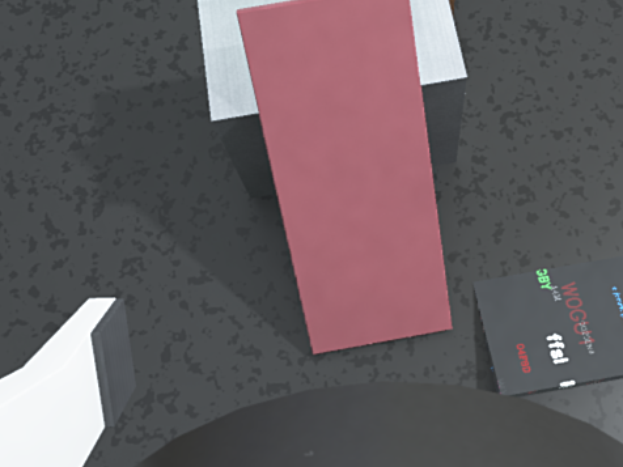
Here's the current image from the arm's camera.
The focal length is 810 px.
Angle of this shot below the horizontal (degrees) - 69°
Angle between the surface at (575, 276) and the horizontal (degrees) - 13°
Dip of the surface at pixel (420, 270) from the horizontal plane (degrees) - 46°
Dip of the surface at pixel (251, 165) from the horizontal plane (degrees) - 90°
